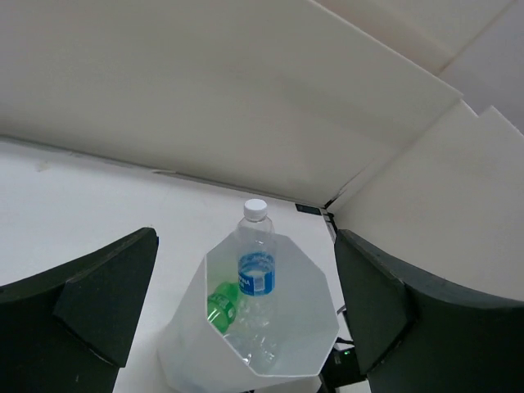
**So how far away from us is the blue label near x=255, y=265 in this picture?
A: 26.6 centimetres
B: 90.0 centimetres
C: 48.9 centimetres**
C

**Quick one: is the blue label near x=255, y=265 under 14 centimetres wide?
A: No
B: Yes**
B

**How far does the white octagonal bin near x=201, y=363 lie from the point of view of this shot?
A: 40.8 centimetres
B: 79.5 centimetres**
A

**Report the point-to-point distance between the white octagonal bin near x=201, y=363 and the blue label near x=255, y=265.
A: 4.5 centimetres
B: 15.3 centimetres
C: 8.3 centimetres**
B

